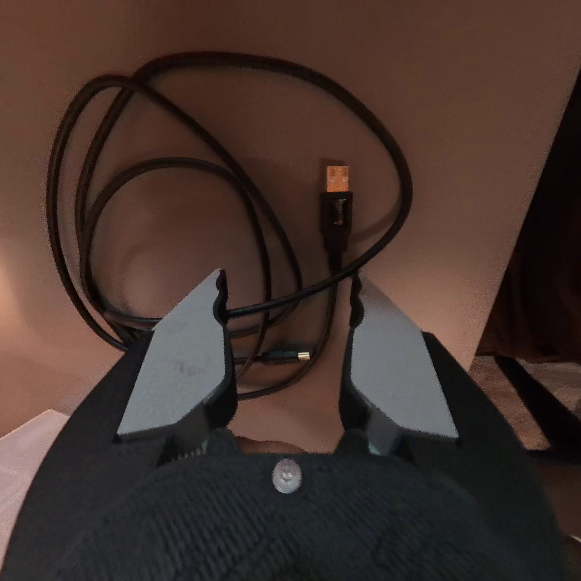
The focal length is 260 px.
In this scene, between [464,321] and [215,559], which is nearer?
[215,559]

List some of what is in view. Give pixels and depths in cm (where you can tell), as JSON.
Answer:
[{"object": "coiled cable", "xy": [215, 194]}, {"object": "tangled black cable", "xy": [169, 162]}, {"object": "USB plug", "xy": [337, 217], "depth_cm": 14.0}]

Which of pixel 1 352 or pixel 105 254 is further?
pixel 1 352

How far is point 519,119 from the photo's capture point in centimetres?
12.3

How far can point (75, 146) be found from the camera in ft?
0.503

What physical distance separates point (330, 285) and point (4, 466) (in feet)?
0.809

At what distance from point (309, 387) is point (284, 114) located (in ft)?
0.552

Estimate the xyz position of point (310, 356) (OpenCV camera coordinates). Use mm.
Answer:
(14, 45, 174)

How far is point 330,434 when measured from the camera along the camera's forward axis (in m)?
0.193

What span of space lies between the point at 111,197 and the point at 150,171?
0.032 meters

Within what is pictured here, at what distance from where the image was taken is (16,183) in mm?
165

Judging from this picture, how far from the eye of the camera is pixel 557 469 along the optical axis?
24.2 cm

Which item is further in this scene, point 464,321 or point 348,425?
point 464,321

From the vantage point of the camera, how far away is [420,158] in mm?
133

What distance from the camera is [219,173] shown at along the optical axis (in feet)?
0.472

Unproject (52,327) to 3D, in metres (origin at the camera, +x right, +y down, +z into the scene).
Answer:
(-0.182, 0.029, 0.196)

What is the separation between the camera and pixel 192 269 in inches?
6.58

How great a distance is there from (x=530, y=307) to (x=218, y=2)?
0.337 meters
